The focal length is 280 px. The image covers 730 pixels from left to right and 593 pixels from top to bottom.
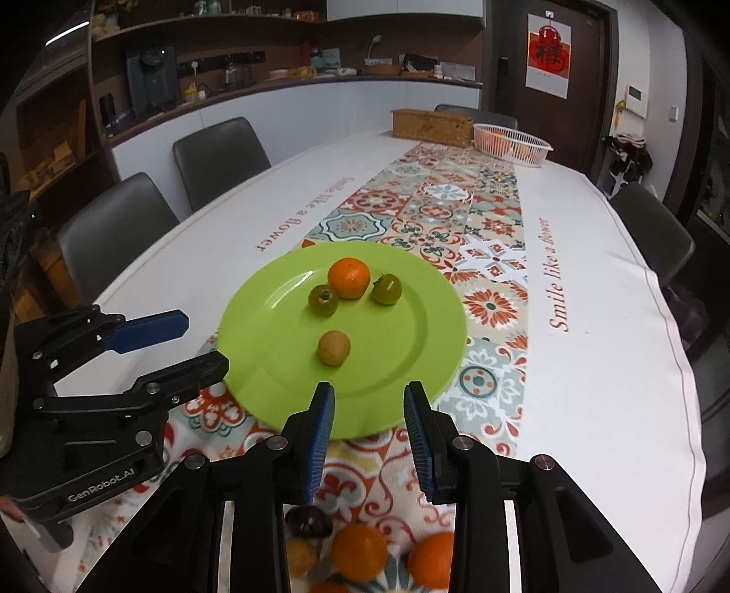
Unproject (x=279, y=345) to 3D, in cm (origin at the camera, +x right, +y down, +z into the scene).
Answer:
(-7.9, 2.8, 23.8)

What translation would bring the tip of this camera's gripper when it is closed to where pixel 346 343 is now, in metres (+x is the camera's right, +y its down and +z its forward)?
(-0.019, -0.013, 0.088)

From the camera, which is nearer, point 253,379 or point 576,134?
point 253,379

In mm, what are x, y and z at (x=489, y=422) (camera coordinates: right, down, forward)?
(91, 82, 189)

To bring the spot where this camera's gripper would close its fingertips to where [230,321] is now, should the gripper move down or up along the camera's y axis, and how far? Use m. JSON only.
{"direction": "up", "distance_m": 0.030}

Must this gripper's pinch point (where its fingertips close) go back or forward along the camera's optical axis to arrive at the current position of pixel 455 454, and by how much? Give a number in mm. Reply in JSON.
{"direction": "back", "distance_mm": 61}

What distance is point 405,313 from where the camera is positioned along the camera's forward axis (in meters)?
0.258

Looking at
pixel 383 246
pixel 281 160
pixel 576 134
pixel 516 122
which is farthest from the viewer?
pixel 576 134

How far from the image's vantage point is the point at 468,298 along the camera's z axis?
278mm

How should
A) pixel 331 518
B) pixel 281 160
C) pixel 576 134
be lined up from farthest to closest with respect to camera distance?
pixel 576 134, pixel 281 160, pixel 331 518

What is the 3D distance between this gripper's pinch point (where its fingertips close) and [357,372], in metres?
0.090

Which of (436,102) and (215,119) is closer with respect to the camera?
(215,119)

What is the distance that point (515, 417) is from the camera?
18.9cm

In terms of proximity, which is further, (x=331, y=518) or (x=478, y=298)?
(x=478, y=298)

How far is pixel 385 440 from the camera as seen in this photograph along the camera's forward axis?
0.185 metres

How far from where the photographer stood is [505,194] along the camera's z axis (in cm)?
47.8

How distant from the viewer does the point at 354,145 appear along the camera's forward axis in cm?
72.9

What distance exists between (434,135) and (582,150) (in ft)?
5.638

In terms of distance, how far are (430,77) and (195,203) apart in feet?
5.091

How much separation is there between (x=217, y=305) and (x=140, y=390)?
0.215 metres

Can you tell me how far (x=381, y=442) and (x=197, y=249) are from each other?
1.255 feet

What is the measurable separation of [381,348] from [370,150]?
0.647 m

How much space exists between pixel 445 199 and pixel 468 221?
0.272 feet

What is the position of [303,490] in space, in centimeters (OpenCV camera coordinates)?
(-1.7, 4.6, 6.2)

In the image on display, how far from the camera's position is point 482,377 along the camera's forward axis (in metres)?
0.214

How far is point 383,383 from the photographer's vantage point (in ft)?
0.675

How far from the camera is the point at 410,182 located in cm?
49.7
